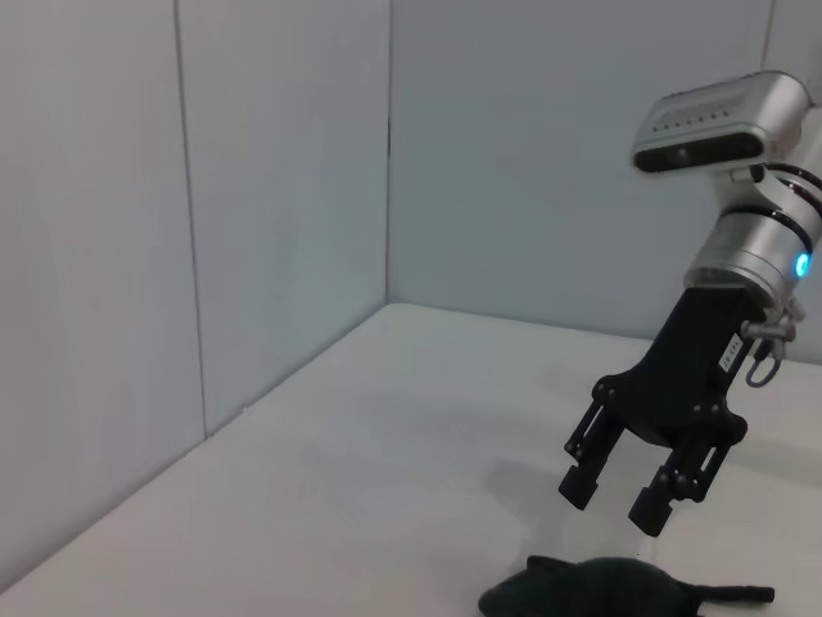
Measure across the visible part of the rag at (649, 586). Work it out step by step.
Real size ≈ 18.1 cm
Edge pixels: (493, 586), (766, 586)
Apparent size = 766 - 493 = 273 px
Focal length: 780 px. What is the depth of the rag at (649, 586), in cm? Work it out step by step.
Distance from the camera = focal length × real size / apparent size = 780 × 18.1 / 273 = 51.7 cm
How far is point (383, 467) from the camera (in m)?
0.651
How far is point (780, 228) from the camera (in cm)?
46.7
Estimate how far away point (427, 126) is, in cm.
94.4
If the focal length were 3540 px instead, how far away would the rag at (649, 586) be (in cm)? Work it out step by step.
Distance from the camera = focal length × real size / apparent size = 3540 × 18.1 / 273 = 234.7 cm
